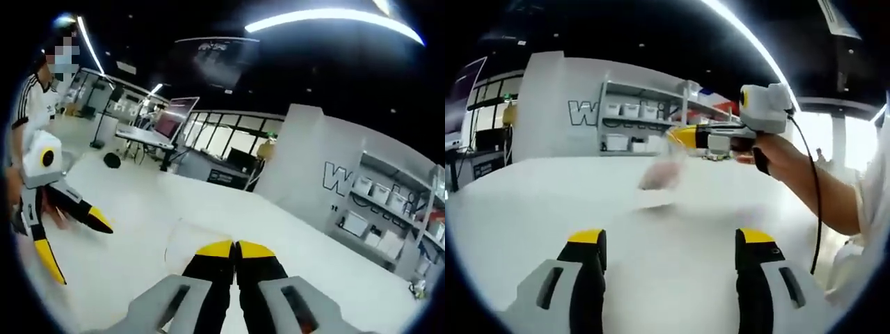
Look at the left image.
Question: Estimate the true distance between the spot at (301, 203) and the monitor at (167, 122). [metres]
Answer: 2.52

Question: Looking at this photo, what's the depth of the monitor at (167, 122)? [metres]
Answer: 0.67

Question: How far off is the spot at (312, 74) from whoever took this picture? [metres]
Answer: 1.79

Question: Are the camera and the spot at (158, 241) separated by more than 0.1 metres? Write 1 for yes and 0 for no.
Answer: 1

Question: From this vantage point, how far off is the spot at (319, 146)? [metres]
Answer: 2.38

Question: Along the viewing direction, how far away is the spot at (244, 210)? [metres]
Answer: 0.64

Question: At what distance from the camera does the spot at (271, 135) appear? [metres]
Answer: 3.65

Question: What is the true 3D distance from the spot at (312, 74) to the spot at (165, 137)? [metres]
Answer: 2.54

